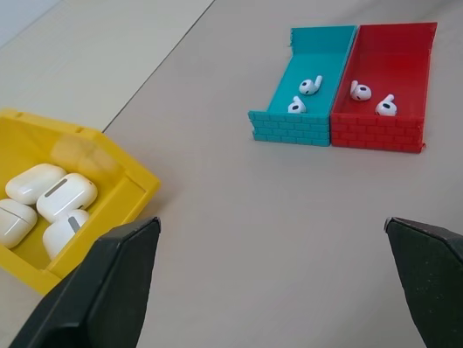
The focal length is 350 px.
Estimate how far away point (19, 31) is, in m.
0.646
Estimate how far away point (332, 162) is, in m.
0.283
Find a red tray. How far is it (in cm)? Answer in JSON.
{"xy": [403, 63], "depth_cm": 33.5}
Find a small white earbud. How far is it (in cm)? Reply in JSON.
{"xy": [385, 108], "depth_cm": 28.7}
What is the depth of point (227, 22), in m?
0.479
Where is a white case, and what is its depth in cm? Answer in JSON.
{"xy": [9, 220], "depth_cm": 30.9}
